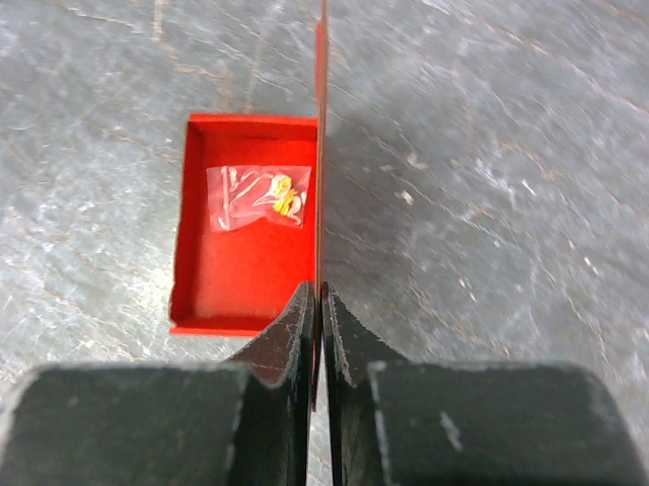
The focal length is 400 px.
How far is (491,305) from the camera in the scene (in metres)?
0.246

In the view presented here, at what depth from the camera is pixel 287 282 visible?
0.249 m

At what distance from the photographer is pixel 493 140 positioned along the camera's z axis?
0.254 m

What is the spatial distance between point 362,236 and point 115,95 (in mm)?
203

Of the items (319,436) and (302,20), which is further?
(302,20)

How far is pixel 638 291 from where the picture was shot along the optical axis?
239 mm

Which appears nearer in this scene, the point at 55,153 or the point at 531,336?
the point at 531,336

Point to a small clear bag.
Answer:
(259, 196)

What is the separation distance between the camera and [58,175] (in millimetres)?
279

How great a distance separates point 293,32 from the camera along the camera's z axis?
0.896ft

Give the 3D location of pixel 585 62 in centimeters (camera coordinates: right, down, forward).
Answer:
(17.0, -11.7, 25.4)

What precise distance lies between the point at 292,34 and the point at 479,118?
139mm

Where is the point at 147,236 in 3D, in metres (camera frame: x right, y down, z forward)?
(-0.119, -0.005, 0.269)

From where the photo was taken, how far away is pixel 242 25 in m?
0.277

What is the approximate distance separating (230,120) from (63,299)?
0.170 m

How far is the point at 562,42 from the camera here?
10.08 inches
